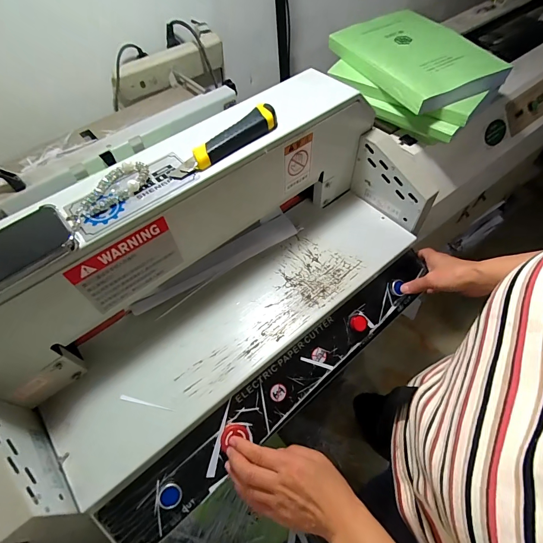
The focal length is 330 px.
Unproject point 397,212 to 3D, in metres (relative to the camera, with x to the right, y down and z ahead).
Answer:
(0.220, -0.103, 0.582)

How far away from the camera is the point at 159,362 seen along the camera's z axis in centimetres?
46.4

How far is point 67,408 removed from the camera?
0.436 m

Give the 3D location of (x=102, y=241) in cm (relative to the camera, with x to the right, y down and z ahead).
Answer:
(-18.0, -3.2, 35.4)

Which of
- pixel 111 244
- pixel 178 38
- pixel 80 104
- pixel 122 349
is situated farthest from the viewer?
pixel 80 104

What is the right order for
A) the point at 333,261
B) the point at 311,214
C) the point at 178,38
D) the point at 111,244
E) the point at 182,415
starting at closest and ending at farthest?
the point at 111,244
the point at 182,415
the point at 333,261
the point at 311,214
the point at 178,38

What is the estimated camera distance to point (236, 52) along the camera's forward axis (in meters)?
1.018

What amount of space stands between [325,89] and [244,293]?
35.6 cm

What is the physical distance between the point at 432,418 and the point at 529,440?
0.348 feet

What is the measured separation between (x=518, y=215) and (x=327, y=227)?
1792 millimetres

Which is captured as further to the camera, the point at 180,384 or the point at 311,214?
the point at 311,214

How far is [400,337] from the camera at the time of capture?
4.656 feet

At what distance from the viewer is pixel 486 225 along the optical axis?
5.467ft

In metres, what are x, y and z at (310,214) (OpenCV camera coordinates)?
(0.071, -0.104, 0.610)

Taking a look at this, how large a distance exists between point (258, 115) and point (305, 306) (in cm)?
27.4

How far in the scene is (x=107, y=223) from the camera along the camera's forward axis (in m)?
0.358

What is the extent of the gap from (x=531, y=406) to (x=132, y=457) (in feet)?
1.359

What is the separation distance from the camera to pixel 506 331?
0.737 feet

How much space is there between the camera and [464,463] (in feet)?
0.676

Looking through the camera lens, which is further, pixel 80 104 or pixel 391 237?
pixel 80 104

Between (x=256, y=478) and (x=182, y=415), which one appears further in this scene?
(x=182, y=415)

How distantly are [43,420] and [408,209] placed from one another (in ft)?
2.026

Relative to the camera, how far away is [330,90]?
0.546m
